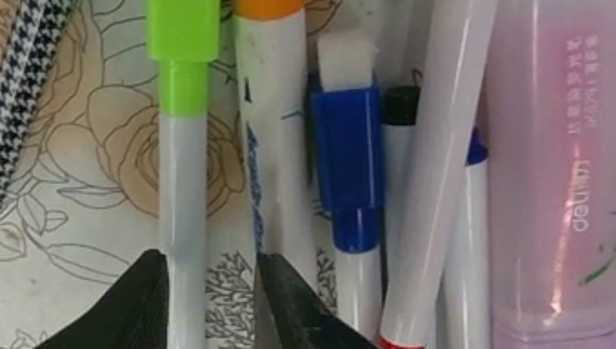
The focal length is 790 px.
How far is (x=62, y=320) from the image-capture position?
17.0 cm

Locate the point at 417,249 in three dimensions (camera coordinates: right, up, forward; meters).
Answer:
(0.020, -0.014, 0.151)

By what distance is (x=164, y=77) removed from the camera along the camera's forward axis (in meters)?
0.139

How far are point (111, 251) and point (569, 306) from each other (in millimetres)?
91

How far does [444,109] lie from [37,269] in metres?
0.091

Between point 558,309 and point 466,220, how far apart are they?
2.4 centimetres

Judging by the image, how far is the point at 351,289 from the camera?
0.161m

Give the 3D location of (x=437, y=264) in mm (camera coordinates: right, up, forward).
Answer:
(24, -17, 153)

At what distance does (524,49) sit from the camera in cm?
14.2

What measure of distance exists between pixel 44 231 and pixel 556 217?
101mm

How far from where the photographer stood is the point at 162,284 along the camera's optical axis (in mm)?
135

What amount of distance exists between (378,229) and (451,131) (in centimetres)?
2.5

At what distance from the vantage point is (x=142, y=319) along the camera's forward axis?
109 mm

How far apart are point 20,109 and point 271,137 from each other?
0.047 metres

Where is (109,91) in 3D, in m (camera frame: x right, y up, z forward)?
(-0.039, 0.016, 0.149)

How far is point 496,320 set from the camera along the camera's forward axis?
6.53 inches

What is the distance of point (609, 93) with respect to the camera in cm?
14.4

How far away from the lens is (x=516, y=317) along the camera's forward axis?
159 millimetres
